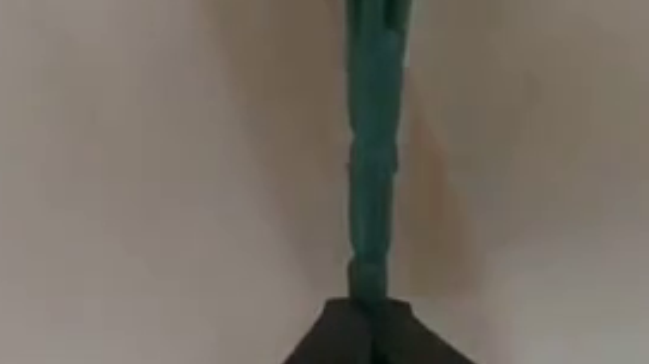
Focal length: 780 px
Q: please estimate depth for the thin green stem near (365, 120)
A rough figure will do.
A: 12 centimetres
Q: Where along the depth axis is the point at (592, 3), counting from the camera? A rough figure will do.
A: 10 centimetres
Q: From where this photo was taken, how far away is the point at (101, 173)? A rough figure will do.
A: 13 centimetres
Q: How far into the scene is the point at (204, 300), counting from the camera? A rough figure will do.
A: 13 centimetres
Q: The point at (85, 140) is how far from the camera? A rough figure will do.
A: 12 centimetres
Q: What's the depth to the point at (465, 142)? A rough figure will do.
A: 11 centimetres
